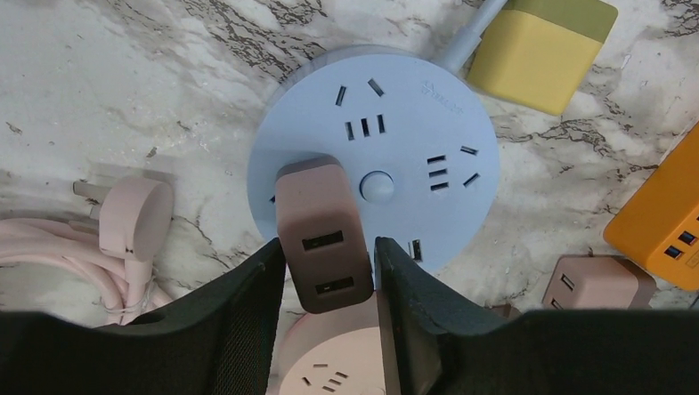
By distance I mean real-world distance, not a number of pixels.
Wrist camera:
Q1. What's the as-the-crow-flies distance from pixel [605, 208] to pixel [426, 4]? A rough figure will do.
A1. approx. 15cm

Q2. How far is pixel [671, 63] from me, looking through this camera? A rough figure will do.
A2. approx. 19cm

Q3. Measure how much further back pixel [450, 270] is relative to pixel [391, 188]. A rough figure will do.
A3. approx. 6cm

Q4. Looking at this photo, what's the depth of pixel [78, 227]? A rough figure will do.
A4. approx. 18cm

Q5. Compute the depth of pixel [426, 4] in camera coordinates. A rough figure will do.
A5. approx. 16cm

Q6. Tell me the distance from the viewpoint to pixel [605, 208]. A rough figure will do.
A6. approx. 22cm

